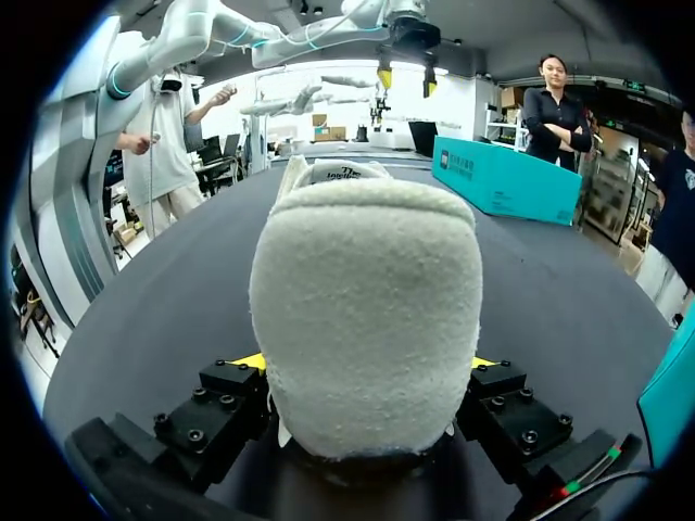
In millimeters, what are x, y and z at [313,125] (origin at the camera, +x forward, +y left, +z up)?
(3573, 951, 2635)

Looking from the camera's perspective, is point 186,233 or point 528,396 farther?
point 186,233

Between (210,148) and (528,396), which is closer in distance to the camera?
(528,396)

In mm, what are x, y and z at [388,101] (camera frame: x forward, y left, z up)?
(1356, -174, 1224)

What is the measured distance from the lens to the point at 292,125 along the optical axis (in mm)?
3515

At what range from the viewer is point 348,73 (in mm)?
1161

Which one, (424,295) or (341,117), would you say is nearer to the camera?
(424,295)

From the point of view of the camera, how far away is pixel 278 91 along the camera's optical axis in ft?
4.565

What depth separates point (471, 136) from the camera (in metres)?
3.621

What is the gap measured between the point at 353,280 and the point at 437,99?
15.417 ft

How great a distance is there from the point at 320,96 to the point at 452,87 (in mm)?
3148

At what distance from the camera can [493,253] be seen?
269 millimetres

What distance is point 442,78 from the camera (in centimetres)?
308.9

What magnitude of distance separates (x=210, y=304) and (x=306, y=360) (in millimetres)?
179

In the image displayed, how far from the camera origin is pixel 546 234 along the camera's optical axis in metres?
0.338

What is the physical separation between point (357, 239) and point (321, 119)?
14.663 feet

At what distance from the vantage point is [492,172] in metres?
0.355

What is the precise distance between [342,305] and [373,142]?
2199mm

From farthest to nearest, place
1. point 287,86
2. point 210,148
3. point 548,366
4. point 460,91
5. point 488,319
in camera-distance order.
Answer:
1. point 460,91
2. point 210,148
3. point 287,86
4. point 488,319
5. point 548,366

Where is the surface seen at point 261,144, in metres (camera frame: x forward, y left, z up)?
(1.779, 0.979, 1.160)

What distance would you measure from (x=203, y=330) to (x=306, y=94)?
1.621 meters

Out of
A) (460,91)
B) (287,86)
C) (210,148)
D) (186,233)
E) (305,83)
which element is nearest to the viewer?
(186,233)

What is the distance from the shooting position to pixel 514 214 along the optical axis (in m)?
0.397
